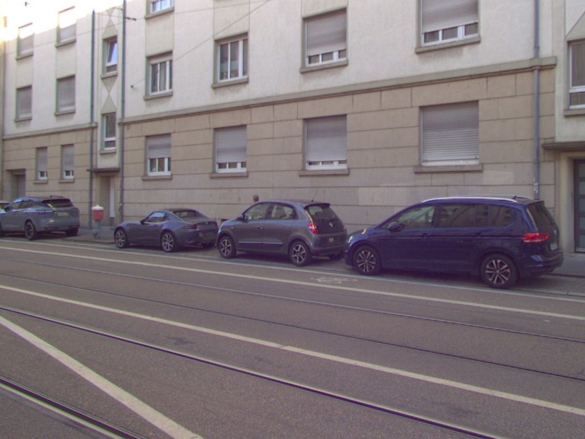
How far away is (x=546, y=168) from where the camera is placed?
1344cm

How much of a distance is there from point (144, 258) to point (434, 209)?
306 inches

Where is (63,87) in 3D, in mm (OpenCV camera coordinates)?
(-11279, -6322, 27690)

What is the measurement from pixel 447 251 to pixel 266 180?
9.21 meters

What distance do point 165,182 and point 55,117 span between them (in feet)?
29.7

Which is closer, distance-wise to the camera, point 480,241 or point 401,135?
point 480,241

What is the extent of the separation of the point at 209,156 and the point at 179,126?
2.07 m

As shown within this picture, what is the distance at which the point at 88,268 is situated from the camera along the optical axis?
12.5 m

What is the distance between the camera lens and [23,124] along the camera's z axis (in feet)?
97.7

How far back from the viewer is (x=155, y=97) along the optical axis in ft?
74.6

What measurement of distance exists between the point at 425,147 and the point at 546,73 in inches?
141

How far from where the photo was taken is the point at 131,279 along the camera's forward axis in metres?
10.7

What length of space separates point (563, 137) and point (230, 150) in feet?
37.0

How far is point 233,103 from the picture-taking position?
19.9 metres

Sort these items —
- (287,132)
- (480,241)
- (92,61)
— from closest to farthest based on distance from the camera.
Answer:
(480,241)
(287,132)
(92,61)

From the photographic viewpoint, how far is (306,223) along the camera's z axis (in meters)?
13.4

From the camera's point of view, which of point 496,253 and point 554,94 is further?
point 554,94

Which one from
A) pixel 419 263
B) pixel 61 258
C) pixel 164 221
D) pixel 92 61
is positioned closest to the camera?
pixel 419 263

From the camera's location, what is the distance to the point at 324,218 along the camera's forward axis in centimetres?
1379

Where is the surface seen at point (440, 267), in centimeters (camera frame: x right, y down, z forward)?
(287, 89, 1098)

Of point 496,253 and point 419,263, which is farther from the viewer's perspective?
point 419,263

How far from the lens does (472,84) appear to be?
14510 mm

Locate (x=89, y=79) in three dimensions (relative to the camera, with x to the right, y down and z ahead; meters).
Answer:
(-9.34, -6.29, 25.87)
